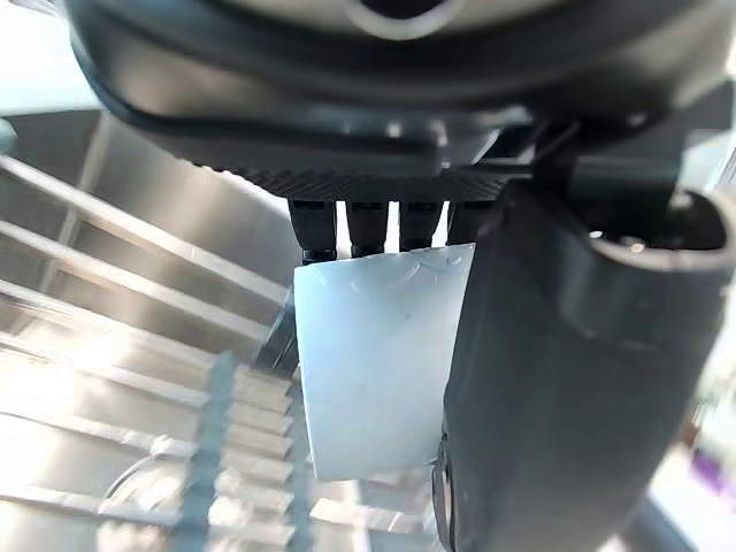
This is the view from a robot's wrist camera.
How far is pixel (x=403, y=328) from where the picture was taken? 9.3 centimeters
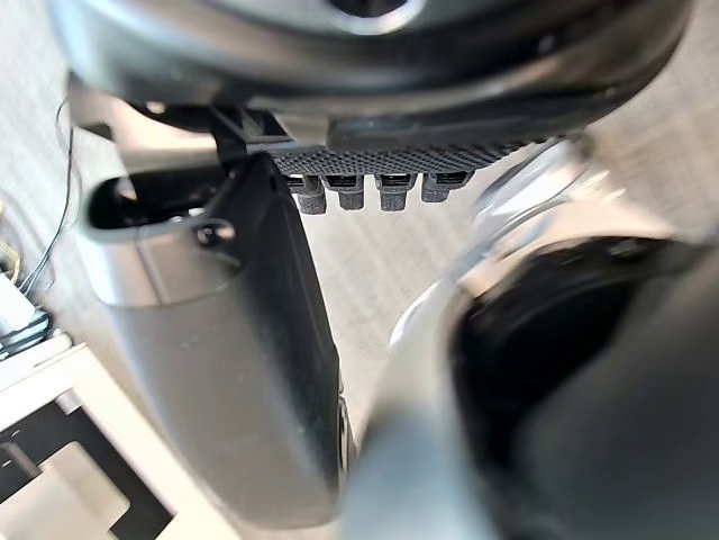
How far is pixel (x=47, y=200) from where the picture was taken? 97.1 centimeters
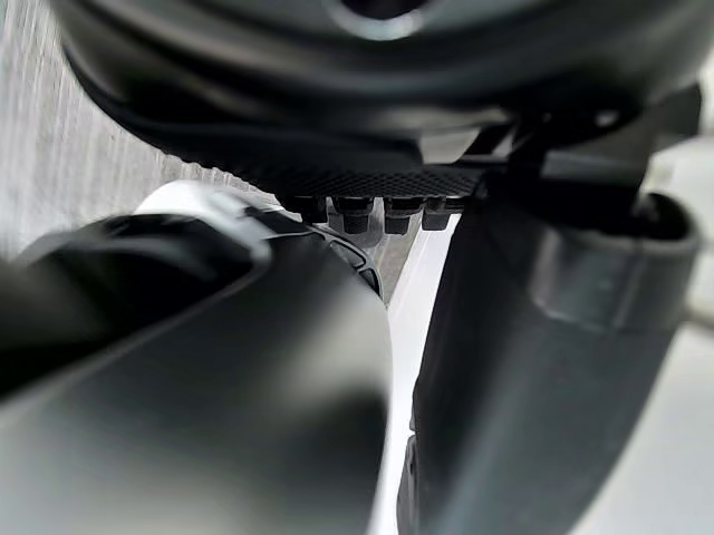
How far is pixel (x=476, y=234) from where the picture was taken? 5.7 centimeters
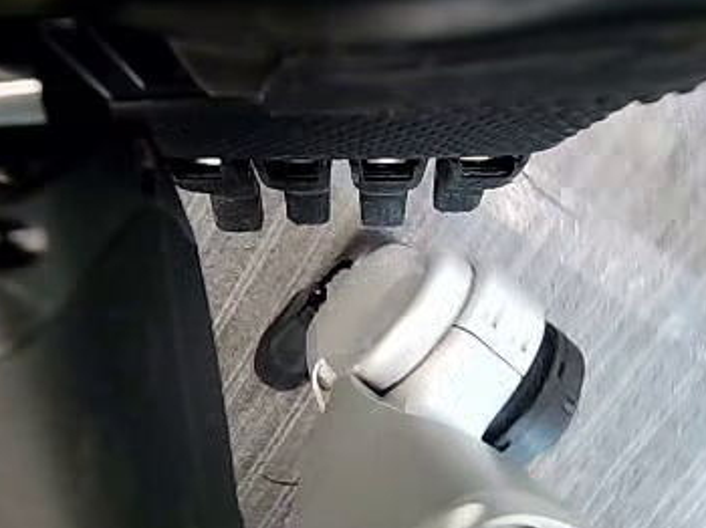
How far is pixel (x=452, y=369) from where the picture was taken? 23.8 centimeters
